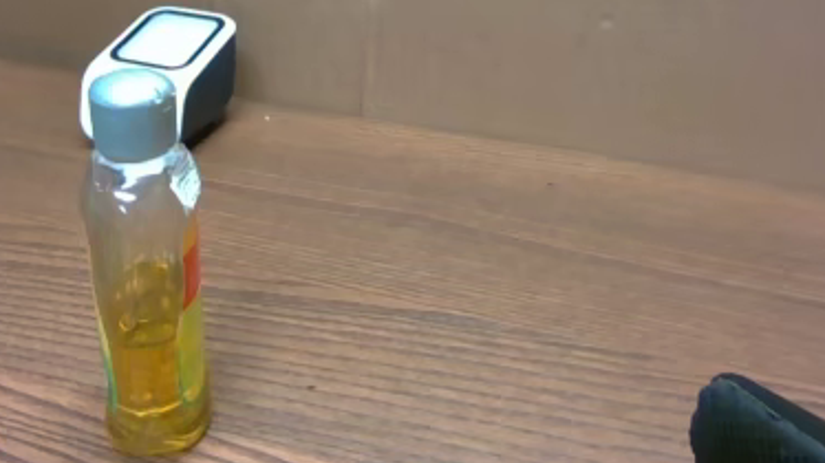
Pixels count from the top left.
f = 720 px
Question: How broad is the silver cap seen at 131,93?
Answer: 1.2 in.

Question: Can the hand, opened 0.68 in, get around the bottle seen at 142,179?
Answer: No.

